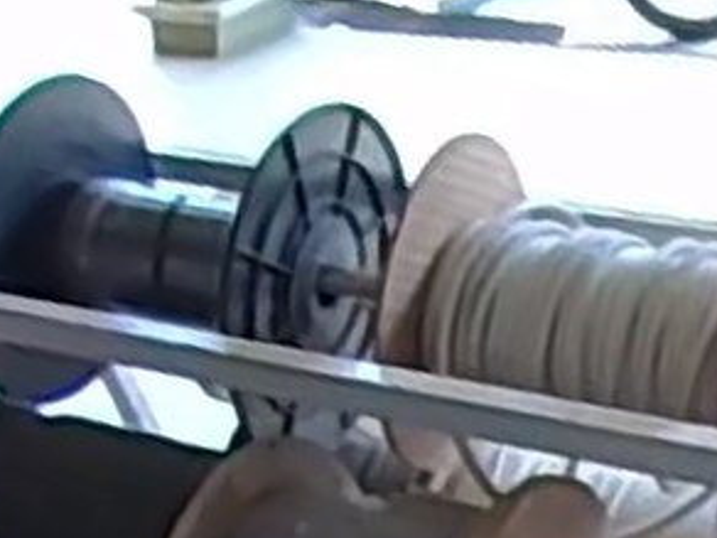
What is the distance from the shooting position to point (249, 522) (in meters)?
1.456

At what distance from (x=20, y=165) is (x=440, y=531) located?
1.843 feet

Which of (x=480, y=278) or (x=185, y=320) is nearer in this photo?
(x=480, y=278)

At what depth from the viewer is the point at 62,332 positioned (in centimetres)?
173.7

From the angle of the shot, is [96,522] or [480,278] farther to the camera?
[96,522]

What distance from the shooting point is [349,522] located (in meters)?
1.465

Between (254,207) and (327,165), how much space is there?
116mm

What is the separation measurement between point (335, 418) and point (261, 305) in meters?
0.187

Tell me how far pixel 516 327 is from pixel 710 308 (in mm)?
146

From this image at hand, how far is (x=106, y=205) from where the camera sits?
1.687 meters

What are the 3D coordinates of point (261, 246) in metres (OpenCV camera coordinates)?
(-0.078, -0.018, 1.552)

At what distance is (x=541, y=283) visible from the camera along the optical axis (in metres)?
1.479

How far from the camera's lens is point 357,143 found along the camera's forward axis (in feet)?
5.513

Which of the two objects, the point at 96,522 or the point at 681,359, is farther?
the point at 96,522

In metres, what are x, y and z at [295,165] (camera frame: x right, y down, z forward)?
(-0.052, -0.085, 1.590)

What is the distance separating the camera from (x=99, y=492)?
1.752 metres

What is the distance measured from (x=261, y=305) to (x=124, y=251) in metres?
0.216

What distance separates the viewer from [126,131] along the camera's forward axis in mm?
1833

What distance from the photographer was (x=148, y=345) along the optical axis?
5.897ft

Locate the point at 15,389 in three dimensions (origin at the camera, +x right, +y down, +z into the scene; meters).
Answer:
(-0.309, 0.109, 1.723)

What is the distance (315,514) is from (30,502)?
13.46 inches
